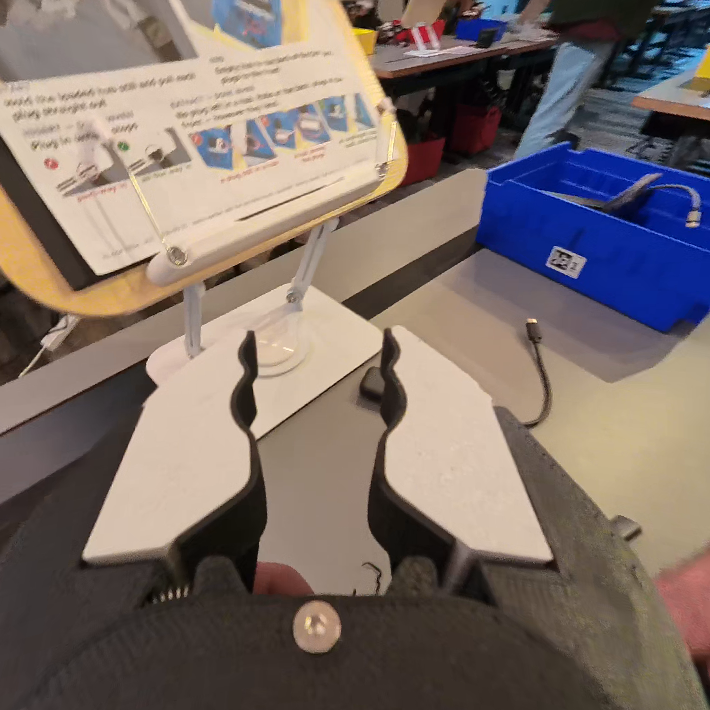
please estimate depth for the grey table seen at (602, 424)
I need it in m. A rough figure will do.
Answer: approximately 0.38 meters
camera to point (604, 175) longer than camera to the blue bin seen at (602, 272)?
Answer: yes
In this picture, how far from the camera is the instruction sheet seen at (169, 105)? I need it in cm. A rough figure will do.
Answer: approximately 24 centimeters
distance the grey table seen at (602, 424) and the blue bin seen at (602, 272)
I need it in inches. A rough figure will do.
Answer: approximately 8 inches
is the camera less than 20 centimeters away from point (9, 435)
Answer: no
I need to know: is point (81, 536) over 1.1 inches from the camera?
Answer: yes
